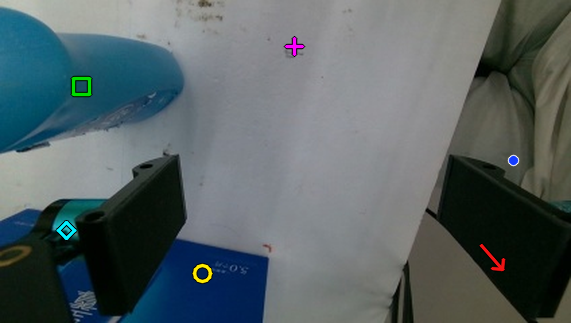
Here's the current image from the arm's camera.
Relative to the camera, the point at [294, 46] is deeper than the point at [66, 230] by 18 cm.
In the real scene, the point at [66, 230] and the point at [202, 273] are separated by 20 cm, point to point.
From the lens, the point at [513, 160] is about 38 cm away.
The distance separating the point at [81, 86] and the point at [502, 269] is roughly 17 cm.
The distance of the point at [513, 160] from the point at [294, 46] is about 34 cm.
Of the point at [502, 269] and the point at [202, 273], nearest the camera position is the point at [502, 269].
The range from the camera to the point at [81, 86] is 13 cm.
